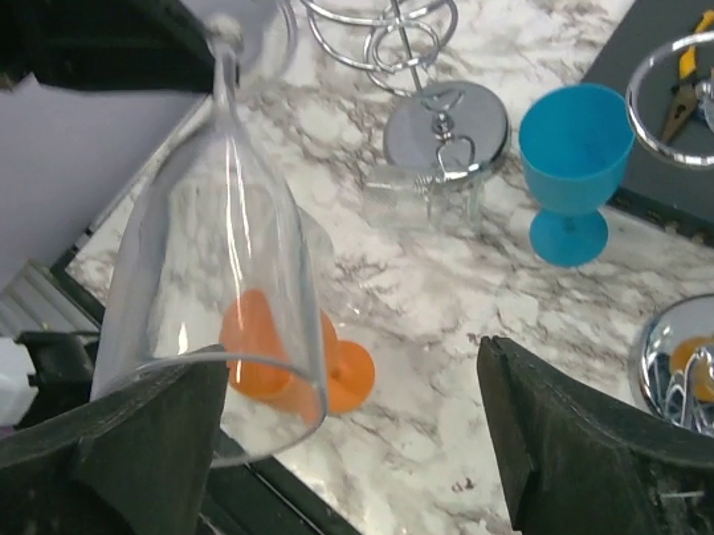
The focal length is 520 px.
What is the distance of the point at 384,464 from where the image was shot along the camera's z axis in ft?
1.586

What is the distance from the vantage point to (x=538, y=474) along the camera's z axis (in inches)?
3.86

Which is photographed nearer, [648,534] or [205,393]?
[648,534]

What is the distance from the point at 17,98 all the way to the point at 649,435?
29.43 inches

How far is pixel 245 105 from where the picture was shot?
736mm

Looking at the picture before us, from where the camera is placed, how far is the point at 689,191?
0.453 meters

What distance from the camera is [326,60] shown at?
0.723 meters

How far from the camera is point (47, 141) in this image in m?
0.678

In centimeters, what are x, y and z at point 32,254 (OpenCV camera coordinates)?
(-45.2, -1.7, 73.5)

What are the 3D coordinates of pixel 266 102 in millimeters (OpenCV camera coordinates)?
(-124, -227, 726)

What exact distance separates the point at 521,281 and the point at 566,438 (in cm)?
45.0

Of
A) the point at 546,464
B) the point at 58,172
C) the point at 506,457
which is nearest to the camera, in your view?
the point at 546,464

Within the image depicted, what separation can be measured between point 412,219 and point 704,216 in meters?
0.267

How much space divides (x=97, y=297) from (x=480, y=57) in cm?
57.3

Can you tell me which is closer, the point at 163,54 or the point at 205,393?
the point at 205,393

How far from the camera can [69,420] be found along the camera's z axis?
3.58 inches

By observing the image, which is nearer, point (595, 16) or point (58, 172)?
point (595, 16)

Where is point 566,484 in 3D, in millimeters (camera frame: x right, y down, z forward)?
(35, 36, 84)

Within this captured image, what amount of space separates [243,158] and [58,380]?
400 millimetres

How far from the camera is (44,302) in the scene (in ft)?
2.300

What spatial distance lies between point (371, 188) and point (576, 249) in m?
0.217

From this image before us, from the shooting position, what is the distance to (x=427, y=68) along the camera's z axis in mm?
662

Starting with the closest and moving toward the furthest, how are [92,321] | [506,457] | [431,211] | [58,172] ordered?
[506,457], [431,211], [92,321], [58,172]
